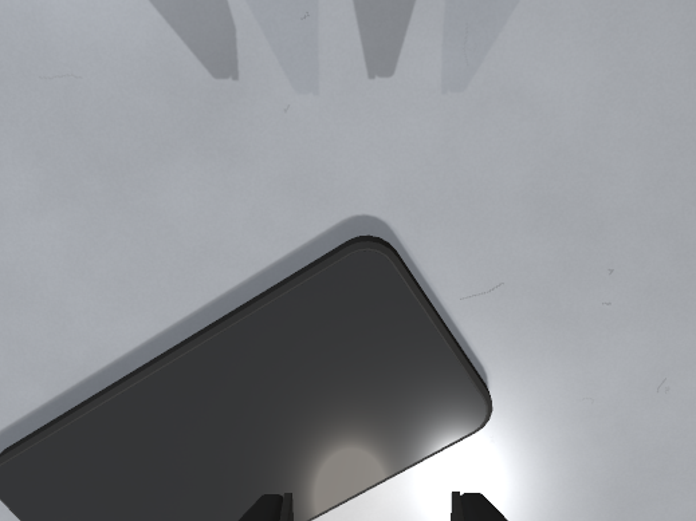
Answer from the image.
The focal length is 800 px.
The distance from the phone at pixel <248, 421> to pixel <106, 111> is nine centimetres.
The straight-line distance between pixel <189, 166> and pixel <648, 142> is twelve centimetres.
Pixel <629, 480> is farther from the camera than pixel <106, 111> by four centimetres.
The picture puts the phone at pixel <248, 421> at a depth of twenty-three centimetres.
